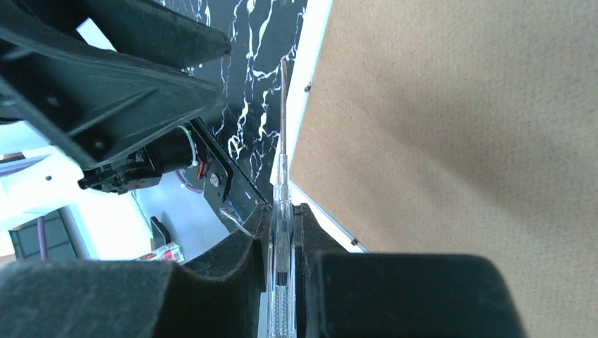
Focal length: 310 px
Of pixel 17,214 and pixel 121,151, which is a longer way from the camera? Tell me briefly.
Of pixel 17,214 and pixel 121,151, the one with the larger depth is pixel 17,214.
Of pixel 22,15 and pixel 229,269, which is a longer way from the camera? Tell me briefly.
Of pixel 22,15 and pixel 229,269, the one with the larger depth is pixel 22,15.
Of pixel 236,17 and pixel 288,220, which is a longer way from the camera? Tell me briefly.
Of pixel 236,17 and pixel 288,220, the one with the larger depth is pixel 236,17.
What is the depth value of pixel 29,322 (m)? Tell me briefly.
In this image, the depth of pixel 29,322 is roughly 0.029 m.
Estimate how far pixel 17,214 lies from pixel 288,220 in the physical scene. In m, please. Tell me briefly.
Between pixel 288,220 and pixel 17,214, the distance is 0.392 m.
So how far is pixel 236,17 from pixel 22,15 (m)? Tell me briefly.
Taking depth into account, pixel 236,17 and pixel 22,15 are 0.206 m apart.
